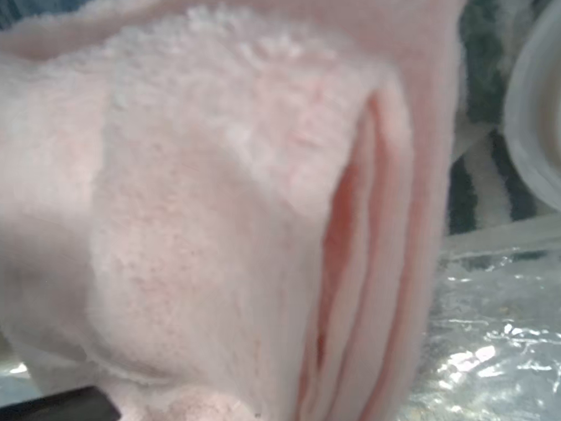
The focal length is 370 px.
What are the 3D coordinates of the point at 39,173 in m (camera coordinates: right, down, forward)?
(-0.071, -0.010, 0.123)

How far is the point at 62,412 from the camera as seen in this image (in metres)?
0.11

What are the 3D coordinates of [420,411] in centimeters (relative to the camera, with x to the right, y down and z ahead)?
(6.0, 8.0, 15.0)

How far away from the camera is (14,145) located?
0.12 metres

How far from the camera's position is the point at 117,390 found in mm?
137

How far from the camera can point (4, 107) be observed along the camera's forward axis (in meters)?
0.12

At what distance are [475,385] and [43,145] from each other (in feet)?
0.56

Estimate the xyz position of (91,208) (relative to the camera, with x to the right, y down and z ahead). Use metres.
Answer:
(-0.052, 0.000, 0.113)

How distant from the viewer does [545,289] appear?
12.5 centimetres

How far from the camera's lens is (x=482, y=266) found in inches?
5.19

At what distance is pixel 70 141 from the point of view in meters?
0.11

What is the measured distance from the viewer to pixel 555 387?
12.9cm

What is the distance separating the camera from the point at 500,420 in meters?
0.14
